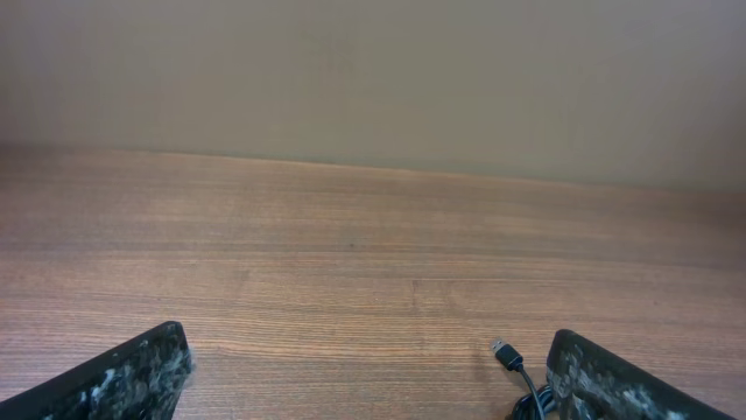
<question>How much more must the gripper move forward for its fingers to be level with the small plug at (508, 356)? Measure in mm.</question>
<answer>Estimated 153 millimetres.</answer>
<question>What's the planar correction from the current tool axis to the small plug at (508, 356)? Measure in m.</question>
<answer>Shift 0.110 metres right and 0.169 metres down.</answer>
